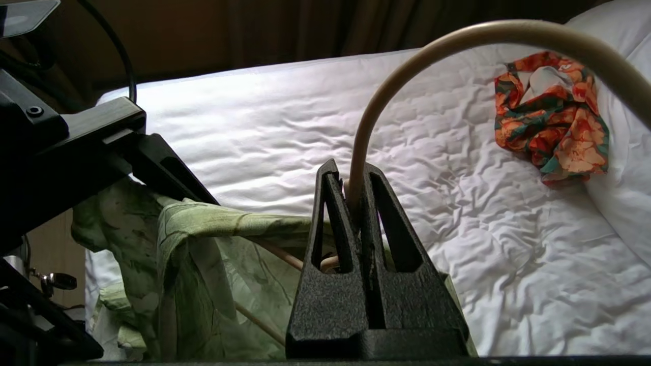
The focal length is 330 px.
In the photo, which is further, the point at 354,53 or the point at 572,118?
the point at 354,53

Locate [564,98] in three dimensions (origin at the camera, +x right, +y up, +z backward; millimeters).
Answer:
(559, 202, -760)

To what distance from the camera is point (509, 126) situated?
803 mm

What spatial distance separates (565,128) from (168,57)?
68.19 inches

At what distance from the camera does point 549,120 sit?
0.75 m

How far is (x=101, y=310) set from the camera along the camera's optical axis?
0.51m

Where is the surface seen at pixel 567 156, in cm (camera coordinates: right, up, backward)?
(53.9, 6.2, -72.4)

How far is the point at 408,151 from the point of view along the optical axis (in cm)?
77.0

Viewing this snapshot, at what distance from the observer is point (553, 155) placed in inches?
29.01

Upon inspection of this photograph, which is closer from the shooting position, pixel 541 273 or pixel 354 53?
pixel 541 273

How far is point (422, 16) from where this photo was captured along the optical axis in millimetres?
1577

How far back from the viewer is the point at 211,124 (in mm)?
723

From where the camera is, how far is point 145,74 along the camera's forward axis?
5.505 ft

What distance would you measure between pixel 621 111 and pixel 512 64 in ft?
1.01

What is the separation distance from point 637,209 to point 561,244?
0.550 feet

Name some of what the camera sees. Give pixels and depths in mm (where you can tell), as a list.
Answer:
- green leaf-print shirt (203, 249)
- pillow (625, 203): 690 mm
- cream hanger (457, 37)
- white bed (457, 219): 691 mm
- orange-and-green garment (552, 112): 757 mm

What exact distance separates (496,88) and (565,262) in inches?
19.66

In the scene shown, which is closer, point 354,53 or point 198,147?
point 198,147
